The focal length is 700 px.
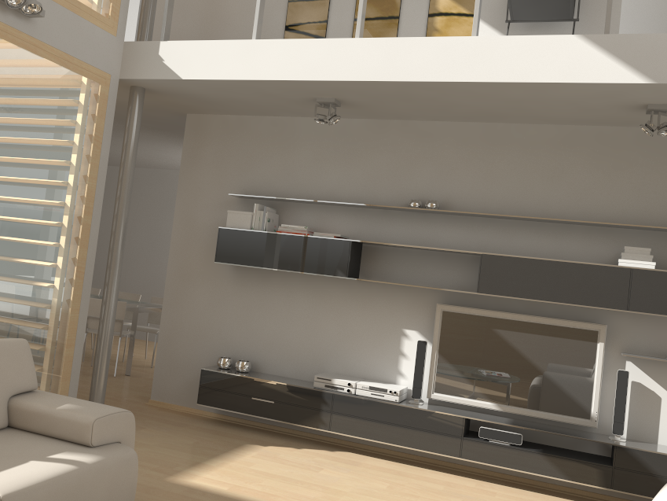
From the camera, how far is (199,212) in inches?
249

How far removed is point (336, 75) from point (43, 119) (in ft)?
6.66

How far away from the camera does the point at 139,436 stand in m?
5.23

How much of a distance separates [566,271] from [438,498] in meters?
1.78

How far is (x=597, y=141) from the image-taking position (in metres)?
5.24

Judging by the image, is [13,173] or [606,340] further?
[606,340]

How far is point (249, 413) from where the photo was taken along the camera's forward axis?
224 inches

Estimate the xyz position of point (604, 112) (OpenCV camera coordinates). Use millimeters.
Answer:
(1877, -954, 4873)

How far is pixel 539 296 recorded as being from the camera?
5.02m

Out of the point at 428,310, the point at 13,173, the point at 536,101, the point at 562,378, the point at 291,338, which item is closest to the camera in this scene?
the point at 13,173

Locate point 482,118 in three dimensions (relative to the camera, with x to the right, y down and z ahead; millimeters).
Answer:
(1151, -1020, 5398)

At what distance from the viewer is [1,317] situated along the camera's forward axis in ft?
14.8

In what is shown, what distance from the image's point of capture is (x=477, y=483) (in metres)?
5.11

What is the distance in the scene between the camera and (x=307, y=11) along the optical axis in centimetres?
609

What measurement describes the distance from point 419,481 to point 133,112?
11.7ft

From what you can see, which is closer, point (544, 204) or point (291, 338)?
point (544, 204)

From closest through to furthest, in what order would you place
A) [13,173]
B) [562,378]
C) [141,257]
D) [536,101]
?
[13,173] → [536,101] → [562,378] → [141,257]

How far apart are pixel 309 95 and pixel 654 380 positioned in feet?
10.6

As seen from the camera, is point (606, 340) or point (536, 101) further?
point (606, 340)

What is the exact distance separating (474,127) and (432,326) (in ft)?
5.29

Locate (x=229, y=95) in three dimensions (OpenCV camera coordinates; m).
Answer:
(-0.84, -1.25, 5.55)

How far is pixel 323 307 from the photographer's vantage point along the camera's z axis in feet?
19.2

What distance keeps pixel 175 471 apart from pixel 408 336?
2.10m
